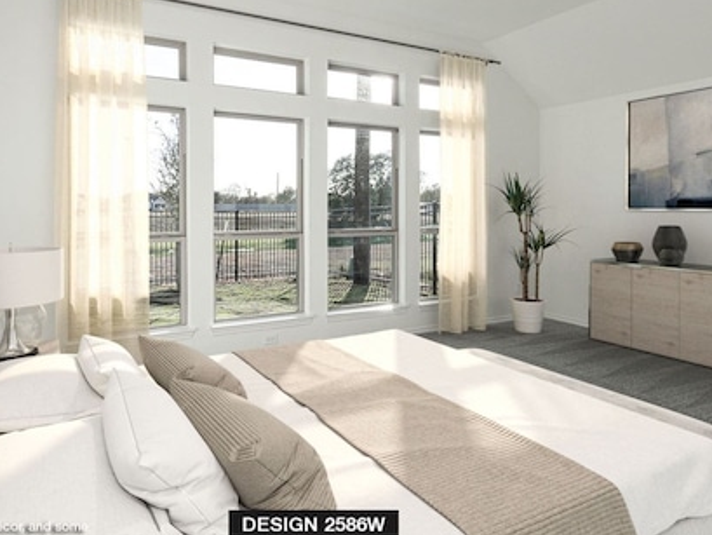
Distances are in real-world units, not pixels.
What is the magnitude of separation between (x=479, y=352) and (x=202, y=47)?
306 centimetres

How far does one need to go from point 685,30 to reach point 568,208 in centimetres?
202

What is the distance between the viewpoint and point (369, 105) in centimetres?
489

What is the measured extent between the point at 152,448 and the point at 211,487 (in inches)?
6.2

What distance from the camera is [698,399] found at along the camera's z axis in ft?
12.2

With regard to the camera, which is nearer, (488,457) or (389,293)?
(488,457)

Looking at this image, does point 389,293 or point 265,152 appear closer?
point 265,152

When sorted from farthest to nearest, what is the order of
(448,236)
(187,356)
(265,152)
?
(448,236)
(265,152)
(187,356)

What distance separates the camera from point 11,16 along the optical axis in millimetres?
3253

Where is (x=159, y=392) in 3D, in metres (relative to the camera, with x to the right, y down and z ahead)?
(-0.54, 0.34, 1.44)

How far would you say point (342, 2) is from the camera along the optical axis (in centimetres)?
439

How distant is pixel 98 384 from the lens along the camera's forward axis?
5.51 ft

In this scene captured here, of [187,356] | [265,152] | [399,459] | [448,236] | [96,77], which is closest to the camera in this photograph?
[399,459]

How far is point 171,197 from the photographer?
4.07m

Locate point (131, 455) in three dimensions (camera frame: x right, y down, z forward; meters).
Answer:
(-0.48, 0.40, 1.12)

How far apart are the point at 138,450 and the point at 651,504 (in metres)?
1.34

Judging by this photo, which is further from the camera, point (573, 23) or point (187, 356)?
point (573, 23)

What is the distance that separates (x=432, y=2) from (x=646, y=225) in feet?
9.68

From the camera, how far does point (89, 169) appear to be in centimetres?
346

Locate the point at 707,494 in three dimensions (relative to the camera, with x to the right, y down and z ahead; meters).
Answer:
(1.00, 0.65, 1.64)

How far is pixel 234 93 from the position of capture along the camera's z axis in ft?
13.7

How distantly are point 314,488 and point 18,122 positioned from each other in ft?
10.9

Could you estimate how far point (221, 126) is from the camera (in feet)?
14.1
